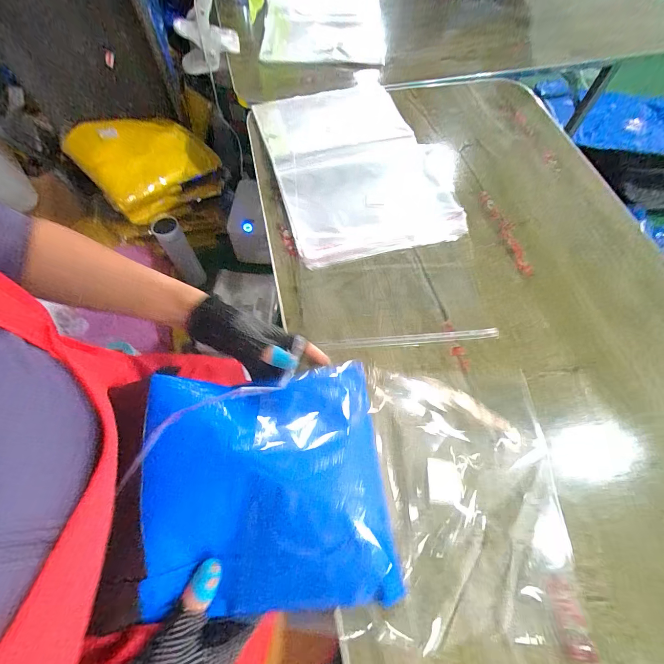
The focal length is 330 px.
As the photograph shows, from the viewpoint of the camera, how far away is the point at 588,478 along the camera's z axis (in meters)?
0.368

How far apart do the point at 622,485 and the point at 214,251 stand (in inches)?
41.78

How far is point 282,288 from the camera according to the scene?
18.20 inches

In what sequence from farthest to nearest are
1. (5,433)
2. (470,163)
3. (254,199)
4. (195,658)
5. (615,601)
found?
(254,199)
(470,163)
(615,601)
(195,658)
(5,433)

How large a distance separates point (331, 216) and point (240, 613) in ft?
1.562

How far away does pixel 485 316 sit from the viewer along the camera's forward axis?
0.459 metres

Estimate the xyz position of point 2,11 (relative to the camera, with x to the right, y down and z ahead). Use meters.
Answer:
(-0.648, -0.631, 0.650)

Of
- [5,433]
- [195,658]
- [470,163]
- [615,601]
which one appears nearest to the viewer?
[5,433]

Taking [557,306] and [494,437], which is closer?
[494,437]

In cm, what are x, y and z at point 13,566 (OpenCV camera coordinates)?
(-16.2, 11.9, 16.8)

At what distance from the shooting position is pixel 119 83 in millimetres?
792

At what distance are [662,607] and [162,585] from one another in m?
0.463

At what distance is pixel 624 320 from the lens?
474 mm

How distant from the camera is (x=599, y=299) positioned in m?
0.488

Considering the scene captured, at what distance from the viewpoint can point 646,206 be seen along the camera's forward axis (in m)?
1.204

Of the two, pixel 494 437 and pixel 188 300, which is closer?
pixel 188 300

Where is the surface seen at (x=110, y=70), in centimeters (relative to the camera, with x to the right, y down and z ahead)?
(-51.3, -60.5, 76.6)

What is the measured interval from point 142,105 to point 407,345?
91.9 centimetres

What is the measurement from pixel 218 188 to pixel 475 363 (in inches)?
31.25

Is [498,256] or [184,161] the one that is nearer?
[498,256]

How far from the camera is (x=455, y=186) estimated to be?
575mm

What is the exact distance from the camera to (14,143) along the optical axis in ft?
2.907

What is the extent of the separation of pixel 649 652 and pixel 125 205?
1.100m
